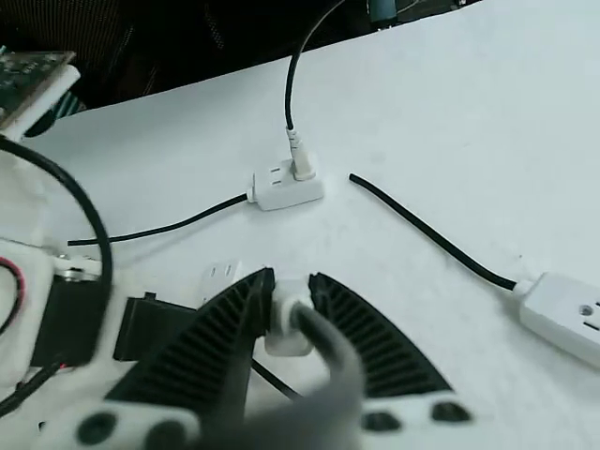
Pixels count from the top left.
* **line length the white outlet at (282,187) to the white plug at (286,328) (millimeters):** 171
* **farther from lens, point (52,392) or the white plug at (286,328):** point (52,392)
* **point (389,340) vs point (364,132) farther:** point (364,132)
* **distance camera to the white outlet at (282,187) (millimeters):** 285
* **measured depth of point (375,212) (millimeters):** 277
* **point (298,252) z distance from camera (millimeters):** 276
* **distance between point (375,212) and point (365,290) (millimeters):** 56
